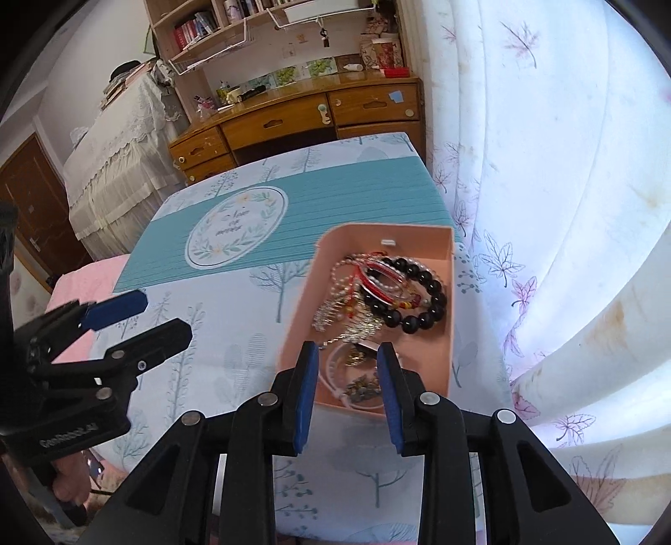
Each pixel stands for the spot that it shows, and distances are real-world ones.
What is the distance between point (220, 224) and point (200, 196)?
0.189m

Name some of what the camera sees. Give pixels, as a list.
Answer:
- black bead bracelet [420, 296]

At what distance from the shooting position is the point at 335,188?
397 mm

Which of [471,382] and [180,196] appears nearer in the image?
[471,382]

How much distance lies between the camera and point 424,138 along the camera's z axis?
0.882 meters

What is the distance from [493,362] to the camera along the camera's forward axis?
19.7 centimetres

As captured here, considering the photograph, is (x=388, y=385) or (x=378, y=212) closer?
(x=388, y=385)

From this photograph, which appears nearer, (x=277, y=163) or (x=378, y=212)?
(x=378, y=212)

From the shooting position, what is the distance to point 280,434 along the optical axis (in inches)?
2.53

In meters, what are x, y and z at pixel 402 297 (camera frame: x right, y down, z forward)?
(0.055, 0.009, 0.247)

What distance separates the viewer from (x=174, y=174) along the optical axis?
1.084m

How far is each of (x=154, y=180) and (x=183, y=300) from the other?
1162 mm

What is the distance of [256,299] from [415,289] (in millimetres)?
181

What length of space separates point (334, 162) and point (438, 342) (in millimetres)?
394

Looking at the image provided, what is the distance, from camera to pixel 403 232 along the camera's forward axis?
253 mm

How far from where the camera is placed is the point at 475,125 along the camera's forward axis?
0.388 m

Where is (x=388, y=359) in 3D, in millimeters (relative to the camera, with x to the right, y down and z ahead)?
(18, 31, 107)

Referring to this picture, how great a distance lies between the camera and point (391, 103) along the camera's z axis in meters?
0.777
